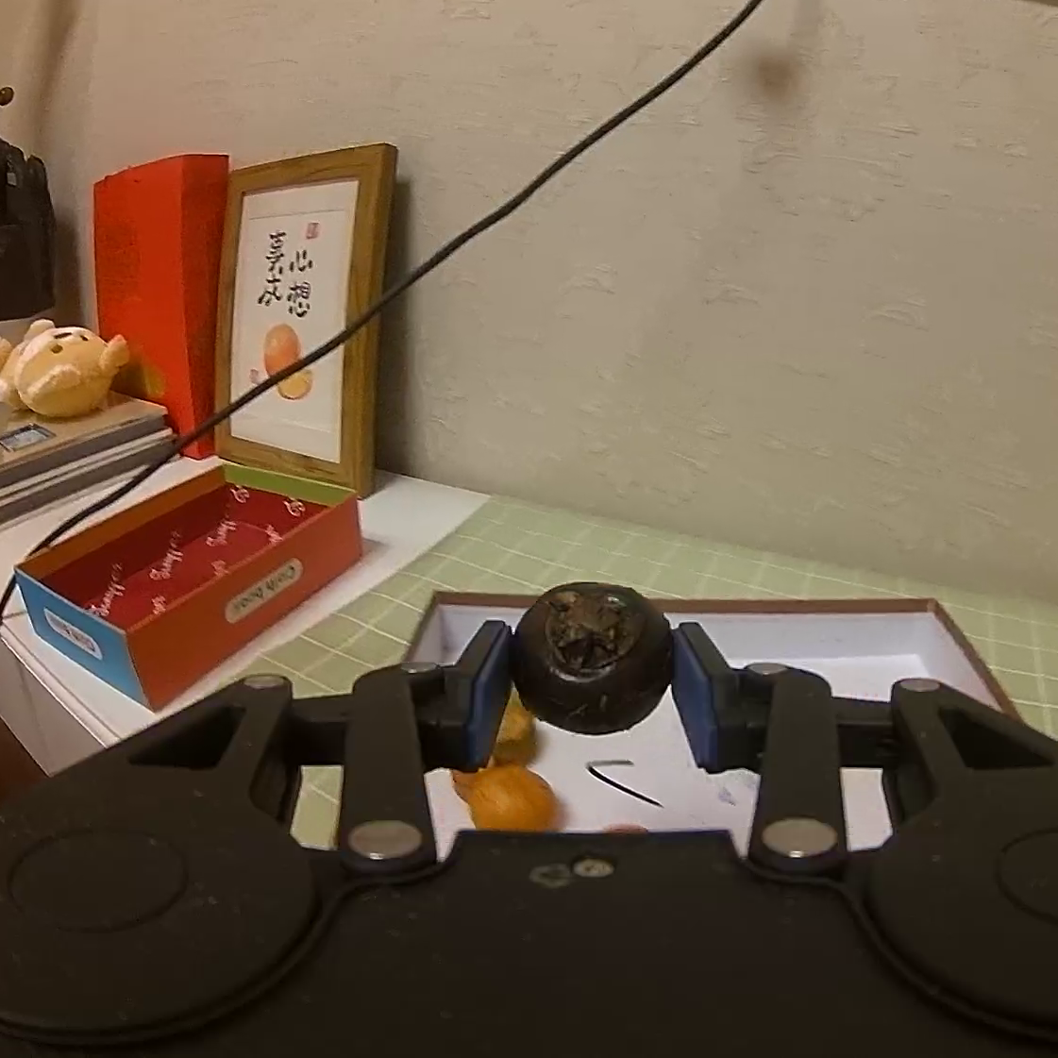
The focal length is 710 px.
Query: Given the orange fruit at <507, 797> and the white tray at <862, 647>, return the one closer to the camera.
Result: the orange fruit
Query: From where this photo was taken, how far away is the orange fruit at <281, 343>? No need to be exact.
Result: 27 inches
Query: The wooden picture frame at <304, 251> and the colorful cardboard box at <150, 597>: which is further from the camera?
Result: the wooden picture frame
